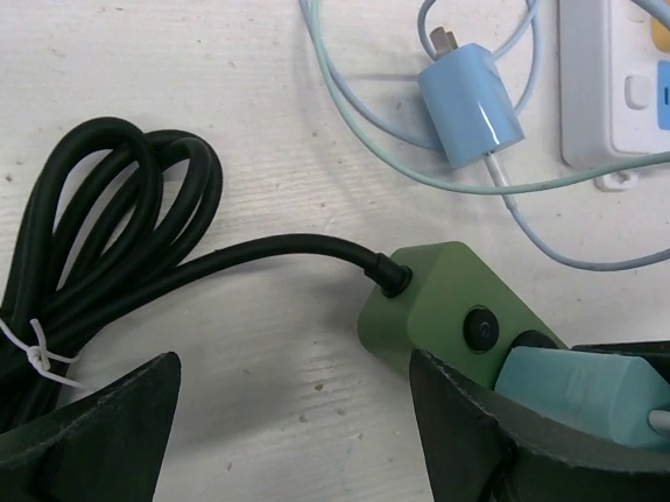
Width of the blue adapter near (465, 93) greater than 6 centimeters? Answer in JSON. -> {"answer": false}
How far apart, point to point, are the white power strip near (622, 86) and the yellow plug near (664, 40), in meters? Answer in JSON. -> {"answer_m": 0.032}
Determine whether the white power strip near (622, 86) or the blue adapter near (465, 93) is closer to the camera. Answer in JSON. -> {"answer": "blue adapter"}
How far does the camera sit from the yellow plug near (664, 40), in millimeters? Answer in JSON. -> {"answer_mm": 215}
